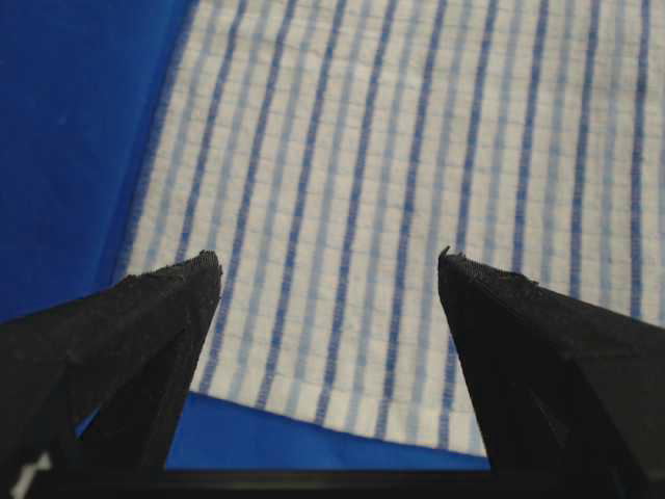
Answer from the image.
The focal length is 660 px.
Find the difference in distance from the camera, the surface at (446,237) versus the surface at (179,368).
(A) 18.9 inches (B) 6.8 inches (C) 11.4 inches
(B)
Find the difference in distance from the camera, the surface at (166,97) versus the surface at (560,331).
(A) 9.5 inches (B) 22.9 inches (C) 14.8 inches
(A)
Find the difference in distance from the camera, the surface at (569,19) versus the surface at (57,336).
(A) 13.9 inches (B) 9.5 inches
(B)
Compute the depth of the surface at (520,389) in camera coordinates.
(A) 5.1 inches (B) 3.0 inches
(A)
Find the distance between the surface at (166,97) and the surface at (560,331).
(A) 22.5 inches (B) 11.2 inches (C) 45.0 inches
(B)
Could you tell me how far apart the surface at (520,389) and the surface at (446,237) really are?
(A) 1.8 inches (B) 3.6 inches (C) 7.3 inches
(C)
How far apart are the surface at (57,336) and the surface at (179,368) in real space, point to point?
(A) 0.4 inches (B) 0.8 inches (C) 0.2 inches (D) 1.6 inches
(D)
